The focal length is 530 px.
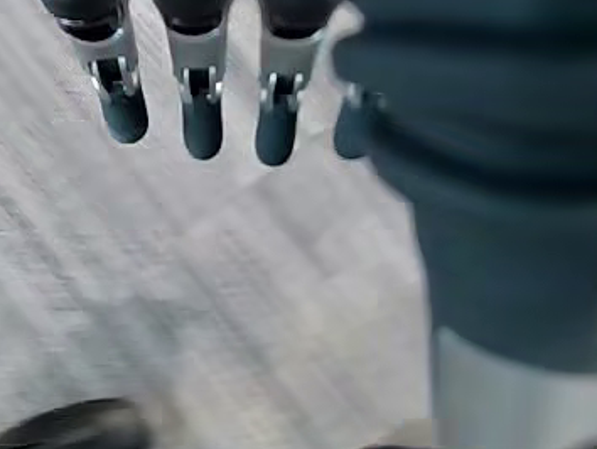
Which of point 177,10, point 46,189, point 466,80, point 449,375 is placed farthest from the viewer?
point 46,189

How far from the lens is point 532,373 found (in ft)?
0.221

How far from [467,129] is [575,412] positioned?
1.66 inches

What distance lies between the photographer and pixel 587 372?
0.216 feet

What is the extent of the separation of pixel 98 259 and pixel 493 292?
51.9 centimetres

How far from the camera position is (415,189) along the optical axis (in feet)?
0.217

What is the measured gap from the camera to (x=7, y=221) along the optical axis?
0.521 metres

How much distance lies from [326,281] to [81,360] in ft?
0.853

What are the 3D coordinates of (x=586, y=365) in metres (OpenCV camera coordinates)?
(0.035, 0.017, 0.065)

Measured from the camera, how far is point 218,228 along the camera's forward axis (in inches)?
21.94

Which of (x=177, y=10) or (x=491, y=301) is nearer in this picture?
(x=491, y=301)

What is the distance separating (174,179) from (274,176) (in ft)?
0.353

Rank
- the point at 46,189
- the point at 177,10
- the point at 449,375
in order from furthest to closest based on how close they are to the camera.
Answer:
the point at 46,189 > the point at 177,10 > the point at 449,375

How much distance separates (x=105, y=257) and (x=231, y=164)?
0.164m

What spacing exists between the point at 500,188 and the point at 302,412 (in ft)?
1.713

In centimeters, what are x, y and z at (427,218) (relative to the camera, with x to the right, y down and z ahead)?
(1.6, -0.1, 6.7)

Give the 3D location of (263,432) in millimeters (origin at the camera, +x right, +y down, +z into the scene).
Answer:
(-35, 211, 530)

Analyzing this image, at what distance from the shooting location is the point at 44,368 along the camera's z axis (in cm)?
50.0

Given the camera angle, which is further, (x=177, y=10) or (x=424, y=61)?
(x=177, y=10)

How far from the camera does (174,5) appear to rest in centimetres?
12.6

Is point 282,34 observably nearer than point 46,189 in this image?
Yes

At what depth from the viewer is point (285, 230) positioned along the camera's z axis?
571 mm

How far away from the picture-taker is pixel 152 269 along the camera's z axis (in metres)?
0.537
